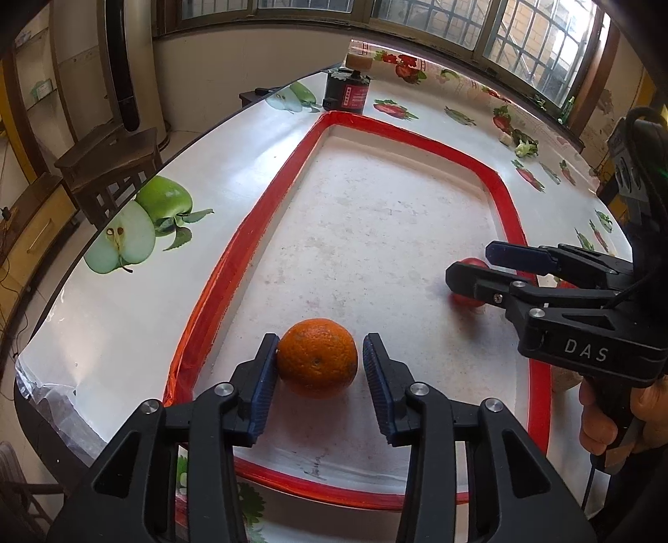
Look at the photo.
Up or down in the image: which way must the orange near x=318, y=356 move to reach the red-rimmed tray near x=250, y=233? Up.
Is the orange near x=318, y=356 thinner than 5 centimeters across? Write 1 for yes and 0 for no. 1
